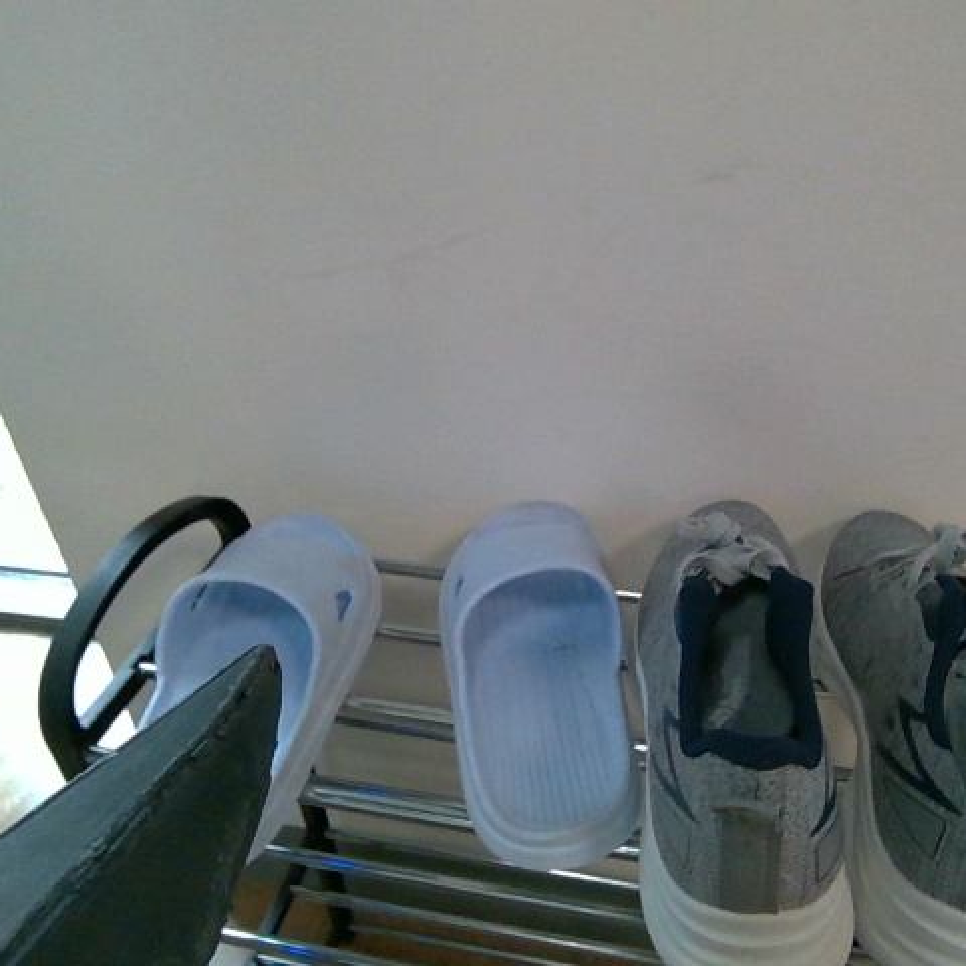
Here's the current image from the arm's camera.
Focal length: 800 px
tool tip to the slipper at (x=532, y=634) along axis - 28.1cm
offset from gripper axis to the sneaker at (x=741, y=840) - Right: 5.7cm; down: 16.5cm
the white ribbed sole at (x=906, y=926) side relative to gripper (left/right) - Right
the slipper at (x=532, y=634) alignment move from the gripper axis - Left: 1.8cm; down: 23.1cm
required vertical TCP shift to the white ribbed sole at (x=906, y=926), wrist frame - Down: 21.7cm
